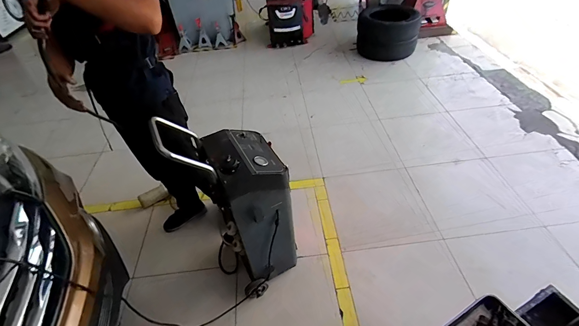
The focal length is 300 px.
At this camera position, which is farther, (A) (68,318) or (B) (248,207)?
(B) (248,207)

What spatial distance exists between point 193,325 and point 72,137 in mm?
1812

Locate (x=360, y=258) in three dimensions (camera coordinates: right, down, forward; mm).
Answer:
(404, 542, 1718)

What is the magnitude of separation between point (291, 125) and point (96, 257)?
65.49 inches

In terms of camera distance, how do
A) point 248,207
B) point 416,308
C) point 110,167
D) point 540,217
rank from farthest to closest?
point 110,167
point 540,217
point 416,308
point 248,207

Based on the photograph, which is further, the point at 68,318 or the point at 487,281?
the point at 487,281

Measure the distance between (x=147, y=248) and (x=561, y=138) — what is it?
284.3 centimetres

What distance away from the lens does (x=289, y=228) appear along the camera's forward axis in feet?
4.631

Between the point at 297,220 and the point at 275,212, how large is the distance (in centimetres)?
59.1

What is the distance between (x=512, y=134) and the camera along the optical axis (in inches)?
92.72

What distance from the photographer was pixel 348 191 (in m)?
2.093

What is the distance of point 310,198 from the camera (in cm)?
201.2

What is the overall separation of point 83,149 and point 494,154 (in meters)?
3.079

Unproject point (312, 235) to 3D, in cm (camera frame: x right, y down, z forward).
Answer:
(13.6, 42.2, 177.2)

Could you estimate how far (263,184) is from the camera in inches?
47.98

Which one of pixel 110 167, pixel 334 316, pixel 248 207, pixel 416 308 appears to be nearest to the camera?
pixel 248 207

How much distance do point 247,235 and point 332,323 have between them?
600 millimetres

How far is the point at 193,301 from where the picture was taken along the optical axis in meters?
1.513

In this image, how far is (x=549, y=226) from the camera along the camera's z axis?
1.777 meters

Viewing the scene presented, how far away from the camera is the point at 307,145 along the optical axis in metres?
2.373

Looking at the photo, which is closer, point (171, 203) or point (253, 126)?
point (171, 203)

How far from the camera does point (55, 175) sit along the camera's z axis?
113.5 cm

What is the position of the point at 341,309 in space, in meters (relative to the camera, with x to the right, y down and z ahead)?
(0.251, 0.710, 1.465)
